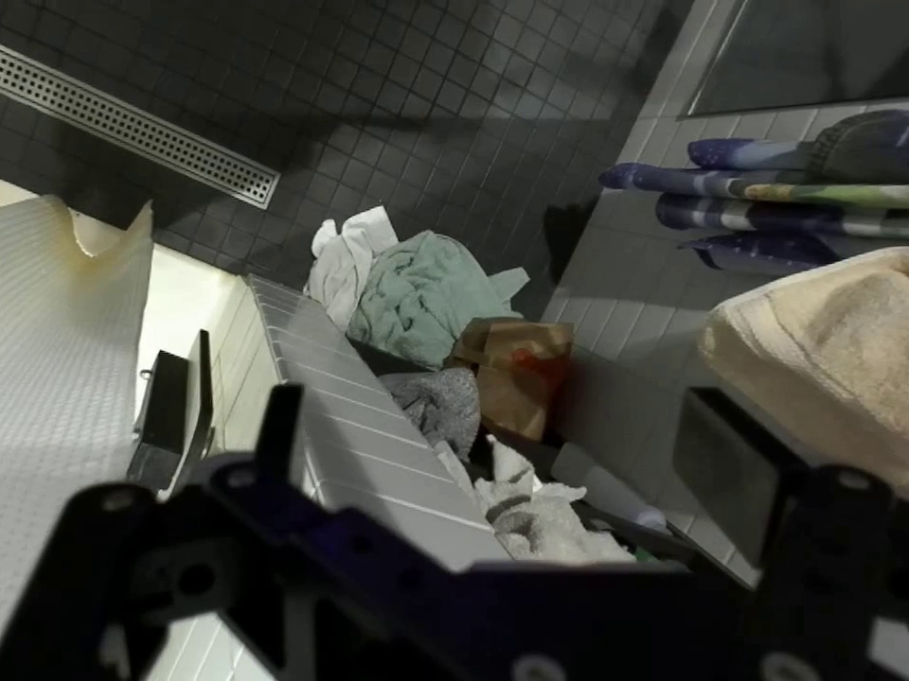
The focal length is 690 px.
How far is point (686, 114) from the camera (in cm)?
123.1
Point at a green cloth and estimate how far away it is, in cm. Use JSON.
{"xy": [427, 292], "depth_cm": 131.0}
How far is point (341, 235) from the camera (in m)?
1.30
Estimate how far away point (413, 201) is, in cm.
132.5
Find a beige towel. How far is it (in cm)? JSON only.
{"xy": [858, 351], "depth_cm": 52.2}
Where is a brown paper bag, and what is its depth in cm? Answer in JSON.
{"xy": [516, 370], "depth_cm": 113.9}
